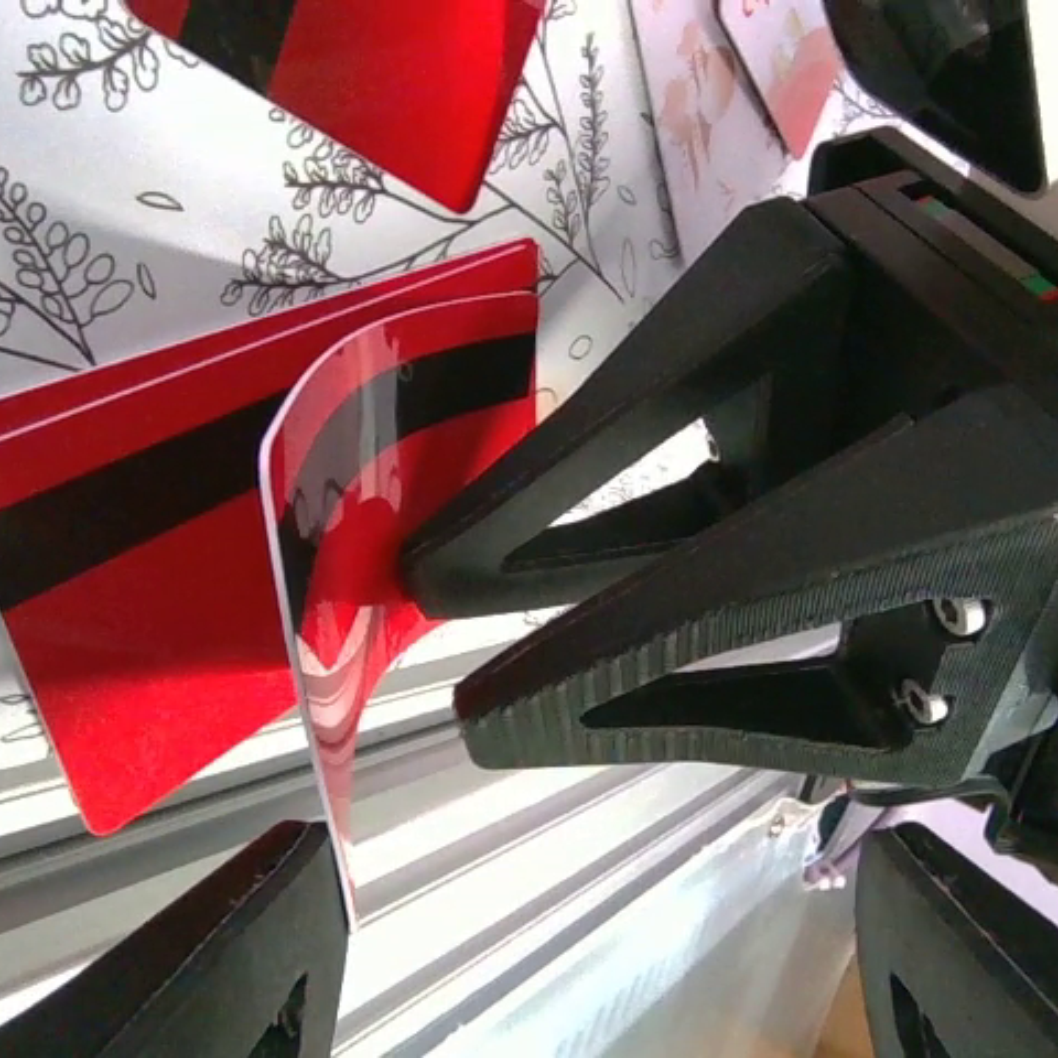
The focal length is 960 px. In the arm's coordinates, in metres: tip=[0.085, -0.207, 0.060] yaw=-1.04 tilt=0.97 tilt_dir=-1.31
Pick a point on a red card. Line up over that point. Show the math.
Red card: pixel (106, 497)
Where the gripper would land: (234, 635)
Gap right in the picture ≈ -0.008 m
Gap up in the picture ≈ 0.027 m
Picture right, in the arm's axes = (cos(yaw), sin(yaw)) = (cos(-1.04), sin(-1.04)) = (0.506, -0.862)
Picture up, in the arm's axes = (-sin(yaw), cos(yaw)) = (0.862, 0.506)
Move = gap right · picture right + gap up · picture up = -0.008 · (0.506, -0.862) + 0.027 · (0.862, 0.506) = (0.019, 0.021) m
Goal = tip + move = (0.085, -0.207) + (0.019, 0.021) = (0.104, -0.186) m
Distance to move = √(0.019² + 0.021²) = 0.028 m
Lined up before the move (within 0.02 m)? 0.028 ≥ 0.02, so no
